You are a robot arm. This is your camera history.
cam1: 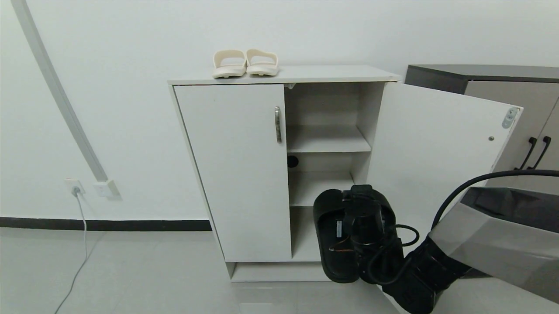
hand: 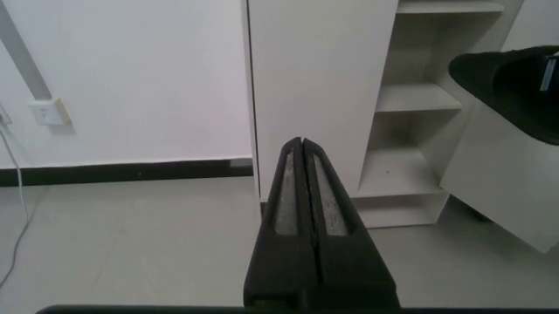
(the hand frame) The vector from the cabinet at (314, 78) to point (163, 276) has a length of 52 cm.
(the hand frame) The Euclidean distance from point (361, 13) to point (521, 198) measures 43 cm.
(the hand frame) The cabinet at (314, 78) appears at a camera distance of 46 cm.
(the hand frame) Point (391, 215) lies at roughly 74 cm from the camera.
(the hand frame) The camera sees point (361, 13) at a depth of 41 cm.
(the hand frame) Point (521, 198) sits 49 cm from the camera.
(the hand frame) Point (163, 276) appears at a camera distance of 62 cm.
